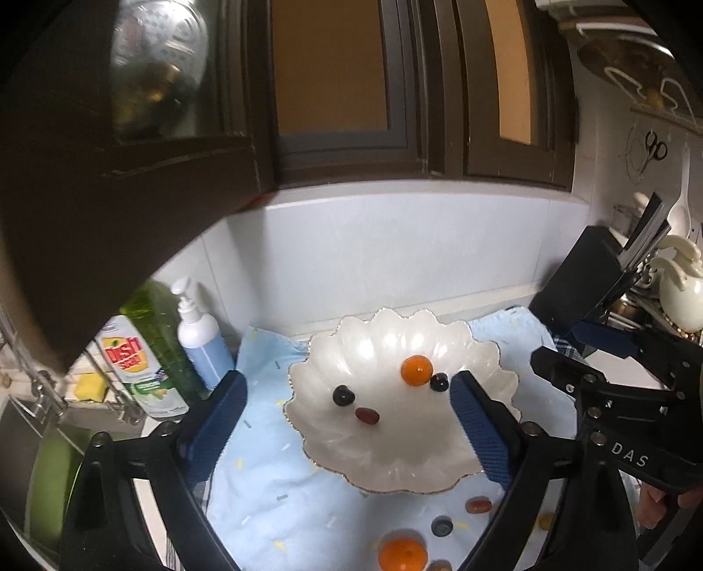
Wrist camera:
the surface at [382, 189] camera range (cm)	35.3
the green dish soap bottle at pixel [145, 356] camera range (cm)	25.6
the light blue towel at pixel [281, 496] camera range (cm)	23.8
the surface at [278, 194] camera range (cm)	34.2
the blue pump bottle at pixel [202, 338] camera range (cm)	31.1
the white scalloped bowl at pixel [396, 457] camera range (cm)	27.4
